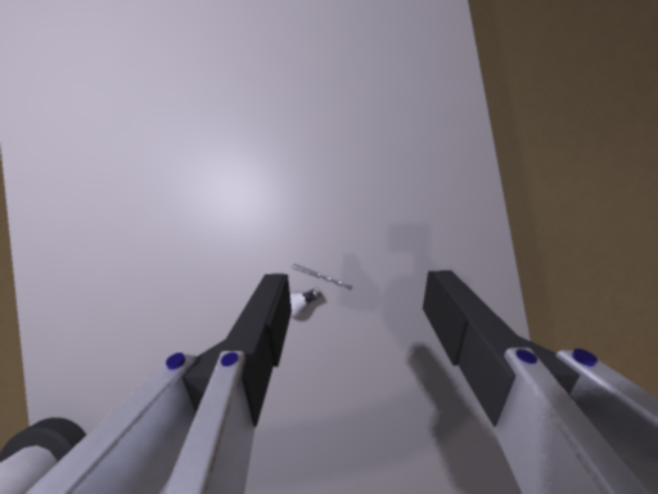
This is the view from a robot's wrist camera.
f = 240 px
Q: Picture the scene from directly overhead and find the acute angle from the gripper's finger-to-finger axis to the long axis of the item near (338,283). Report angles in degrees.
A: 22
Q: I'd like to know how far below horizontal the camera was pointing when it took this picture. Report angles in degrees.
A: 88
